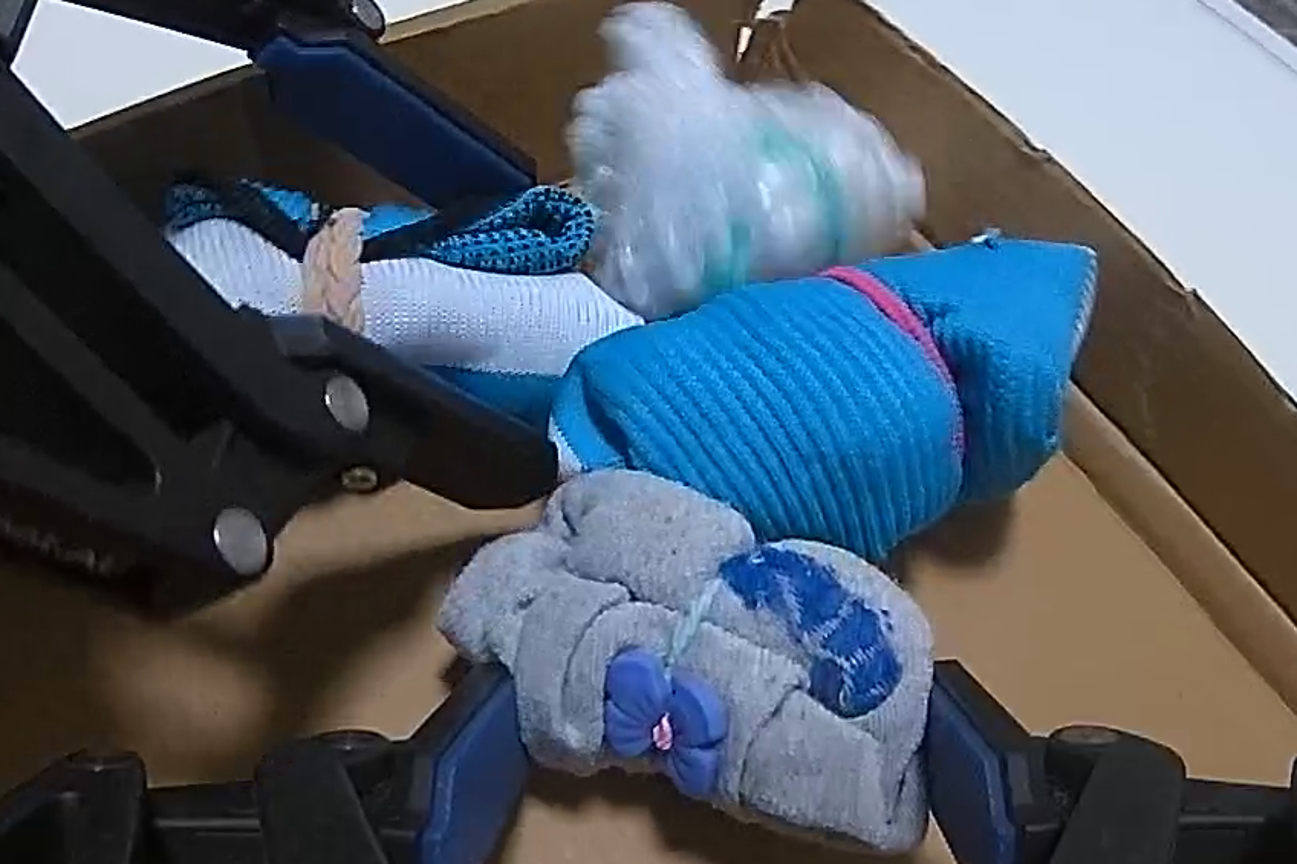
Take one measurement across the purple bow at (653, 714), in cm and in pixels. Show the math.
Physical size: about 1.6 cm
Endpoints: (606, 687), (723, 754)
Size in pixels = sqrt((723 - 606)^2 + (754 - 687)^2) = 135 px
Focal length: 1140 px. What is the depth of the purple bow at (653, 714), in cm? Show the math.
Distance = focal length * physical size / size in pixels = 1140 * 1.6 / 135 = 13.5 cm
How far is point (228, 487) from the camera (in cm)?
11.7
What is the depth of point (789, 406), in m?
0.167
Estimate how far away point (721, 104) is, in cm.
20.4
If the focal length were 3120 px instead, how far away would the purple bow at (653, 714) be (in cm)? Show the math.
Distance = focal length * physical size / size in pixels = 3120 * 1.6 / 135 = 37.0 cm
